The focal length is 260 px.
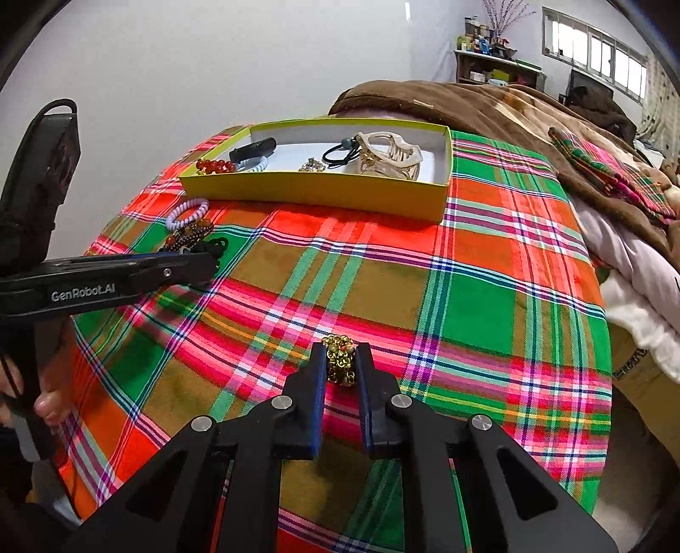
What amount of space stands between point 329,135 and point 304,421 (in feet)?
1.068

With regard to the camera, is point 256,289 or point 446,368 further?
point 256,289

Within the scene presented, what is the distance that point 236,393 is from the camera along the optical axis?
0.394 feet

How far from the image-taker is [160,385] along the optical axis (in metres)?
0.123

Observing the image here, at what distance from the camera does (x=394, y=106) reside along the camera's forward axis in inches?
15.27

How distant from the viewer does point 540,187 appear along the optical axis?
20.3cm

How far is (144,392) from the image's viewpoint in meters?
0.120

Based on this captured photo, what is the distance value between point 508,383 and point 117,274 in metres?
0.192

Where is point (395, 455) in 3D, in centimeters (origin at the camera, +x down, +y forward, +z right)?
(5.0, 6.4, 1.7)

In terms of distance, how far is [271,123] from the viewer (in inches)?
12.16

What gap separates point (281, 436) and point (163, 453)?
1.39 inches

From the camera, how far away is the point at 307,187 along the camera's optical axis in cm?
19.8

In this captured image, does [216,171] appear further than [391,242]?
Yes

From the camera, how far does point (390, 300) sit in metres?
0.146

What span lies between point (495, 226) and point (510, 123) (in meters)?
0.475

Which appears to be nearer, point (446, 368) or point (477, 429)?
point (477, 429)

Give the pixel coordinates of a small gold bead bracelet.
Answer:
[340, 359]

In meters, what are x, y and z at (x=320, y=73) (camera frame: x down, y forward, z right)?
(-0.967, 0.902, -0.081)

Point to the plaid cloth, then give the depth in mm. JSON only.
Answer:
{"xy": [468, 306], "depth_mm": 136}
